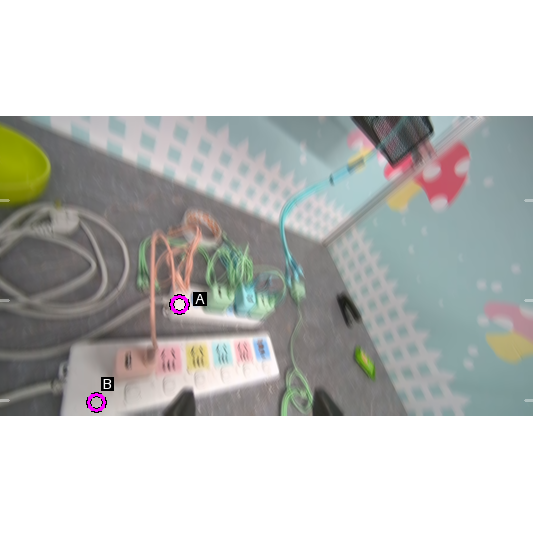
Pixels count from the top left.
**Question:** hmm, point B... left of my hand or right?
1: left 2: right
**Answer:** 1

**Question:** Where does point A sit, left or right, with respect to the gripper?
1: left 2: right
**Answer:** 1

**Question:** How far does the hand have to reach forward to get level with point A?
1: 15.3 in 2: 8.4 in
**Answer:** 2

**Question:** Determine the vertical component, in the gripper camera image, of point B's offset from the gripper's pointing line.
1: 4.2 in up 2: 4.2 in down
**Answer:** 2

